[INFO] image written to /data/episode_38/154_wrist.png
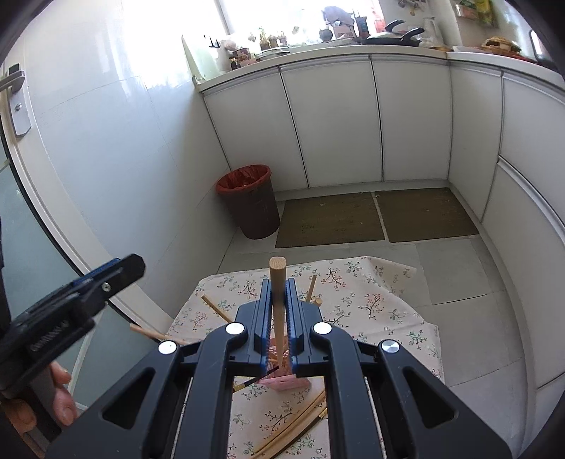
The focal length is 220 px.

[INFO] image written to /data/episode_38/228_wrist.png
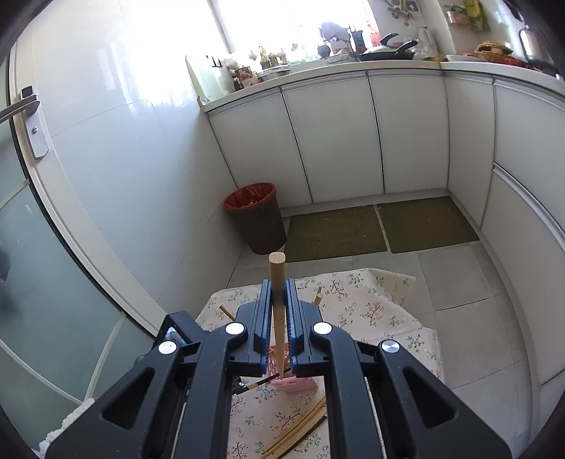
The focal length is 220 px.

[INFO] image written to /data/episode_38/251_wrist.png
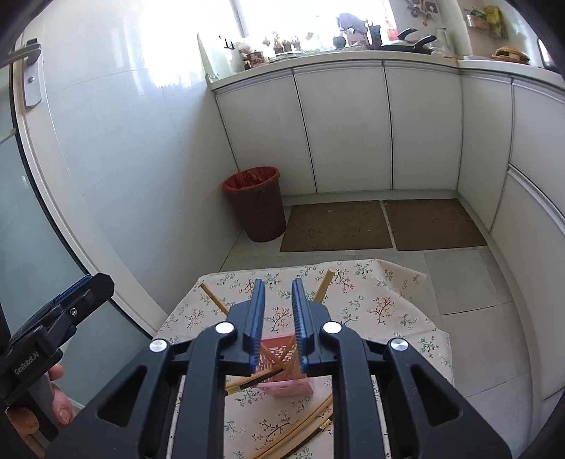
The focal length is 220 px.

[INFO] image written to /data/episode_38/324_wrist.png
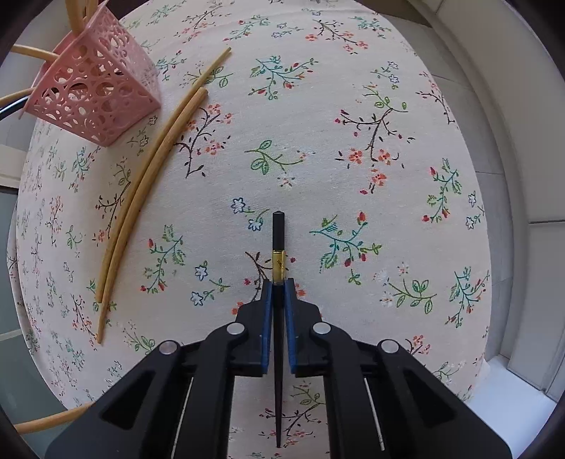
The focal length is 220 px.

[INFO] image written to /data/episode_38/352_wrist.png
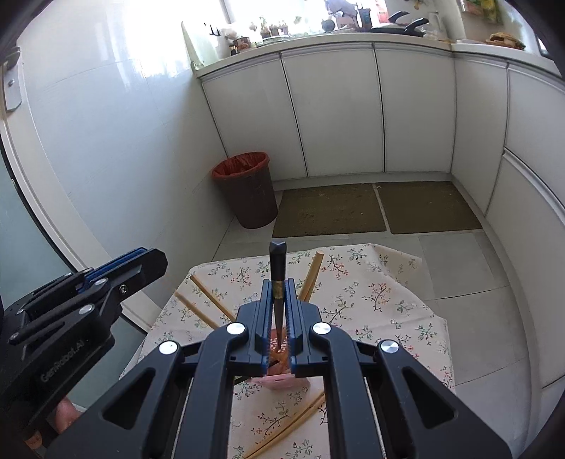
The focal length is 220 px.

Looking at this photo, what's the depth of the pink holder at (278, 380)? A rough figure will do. 23 cm
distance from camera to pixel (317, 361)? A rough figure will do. 7 cm
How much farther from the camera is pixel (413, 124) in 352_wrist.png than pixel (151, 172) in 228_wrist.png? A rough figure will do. 14 cm
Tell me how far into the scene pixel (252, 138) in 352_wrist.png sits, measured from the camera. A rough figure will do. 101 cm
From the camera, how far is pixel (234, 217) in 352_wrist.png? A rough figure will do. 116 cm
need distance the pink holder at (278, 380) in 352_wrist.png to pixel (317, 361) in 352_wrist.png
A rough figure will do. 22 cm
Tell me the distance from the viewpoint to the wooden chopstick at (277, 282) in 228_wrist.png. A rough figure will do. 10 cm
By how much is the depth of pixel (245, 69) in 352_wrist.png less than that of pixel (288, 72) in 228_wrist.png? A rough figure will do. 33 cm
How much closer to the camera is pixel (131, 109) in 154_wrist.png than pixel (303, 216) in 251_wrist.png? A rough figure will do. 65 cm
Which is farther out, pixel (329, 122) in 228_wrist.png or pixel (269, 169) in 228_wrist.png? pixel (269, 169) in 228_wrist.png
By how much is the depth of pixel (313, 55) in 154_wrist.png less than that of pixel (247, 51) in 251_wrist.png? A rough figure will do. 44 cm
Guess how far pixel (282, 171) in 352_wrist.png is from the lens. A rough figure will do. 112 cm
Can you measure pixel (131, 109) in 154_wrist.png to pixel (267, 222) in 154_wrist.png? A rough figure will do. 78 cm
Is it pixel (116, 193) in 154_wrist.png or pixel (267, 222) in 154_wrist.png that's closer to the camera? pixel (116, 193) in 154_wrist.png
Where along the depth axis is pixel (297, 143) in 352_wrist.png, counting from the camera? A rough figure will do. 99 cm
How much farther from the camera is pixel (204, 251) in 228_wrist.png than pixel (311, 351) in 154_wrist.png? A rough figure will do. 83 cm
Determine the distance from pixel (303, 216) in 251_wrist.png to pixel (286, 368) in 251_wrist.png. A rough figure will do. 93 cm
